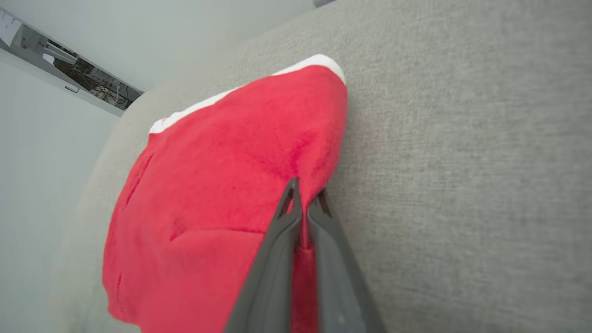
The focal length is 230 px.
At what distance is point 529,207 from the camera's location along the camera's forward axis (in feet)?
0.264

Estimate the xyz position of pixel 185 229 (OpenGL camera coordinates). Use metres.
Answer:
(-0.059, -0.034, -0.122)

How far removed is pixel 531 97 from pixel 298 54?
0.160 meters

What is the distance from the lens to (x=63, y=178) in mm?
760

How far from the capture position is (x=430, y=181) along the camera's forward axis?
0.102 metres

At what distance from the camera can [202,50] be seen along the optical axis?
733 millimetres

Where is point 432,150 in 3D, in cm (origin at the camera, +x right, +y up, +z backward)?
(6.4, 0.7, -10.7)

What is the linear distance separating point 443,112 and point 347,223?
7.3 cm

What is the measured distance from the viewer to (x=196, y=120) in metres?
0.155

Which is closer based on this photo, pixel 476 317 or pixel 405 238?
pixel 476 317

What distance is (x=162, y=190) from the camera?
0.464 ft

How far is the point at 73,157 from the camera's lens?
779 millimetres

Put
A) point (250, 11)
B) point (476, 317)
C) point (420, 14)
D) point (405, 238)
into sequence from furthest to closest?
point (250, 11) → point (420, 14) → point (405, 238) → point (476, 317)

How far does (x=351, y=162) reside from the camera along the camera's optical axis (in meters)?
0.126

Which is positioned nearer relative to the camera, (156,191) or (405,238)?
(405,238)

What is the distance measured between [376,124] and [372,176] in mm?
32

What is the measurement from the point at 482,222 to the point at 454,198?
13 millimetres

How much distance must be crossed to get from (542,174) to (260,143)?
11.9 cm

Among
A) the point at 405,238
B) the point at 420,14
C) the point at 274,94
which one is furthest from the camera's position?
the point at 420,14

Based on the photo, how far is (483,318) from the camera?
76 millimetres

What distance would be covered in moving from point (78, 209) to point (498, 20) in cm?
58.3

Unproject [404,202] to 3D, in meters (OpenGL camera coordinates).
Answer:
(0.050, -0.017, -0.104)
